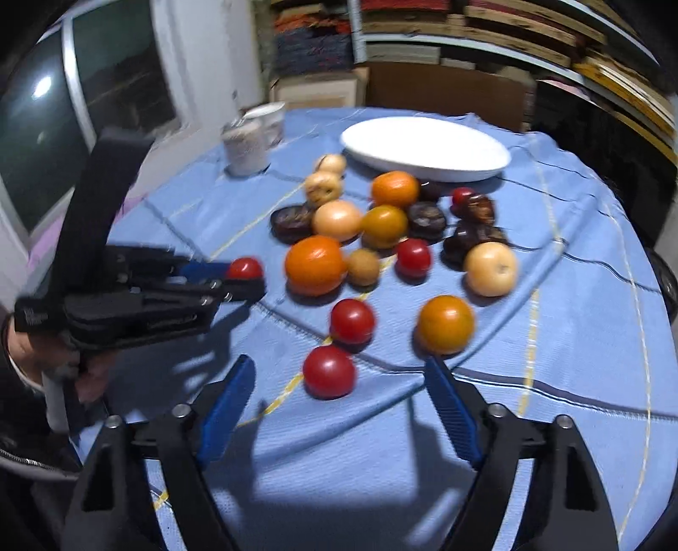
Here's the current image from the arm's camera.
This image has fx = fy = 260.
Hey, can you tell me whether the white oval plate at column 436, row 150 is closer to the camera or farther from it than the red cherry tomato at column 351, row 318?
farther
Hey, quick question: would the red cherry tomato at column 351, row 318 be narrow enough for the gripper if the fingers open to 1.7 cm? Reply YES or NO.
NO.
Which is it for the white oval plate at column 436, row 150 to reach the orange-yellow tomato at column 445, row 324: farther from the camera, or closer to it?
closer
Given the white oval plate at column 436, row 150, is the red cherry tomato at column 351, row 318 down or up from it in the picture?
down
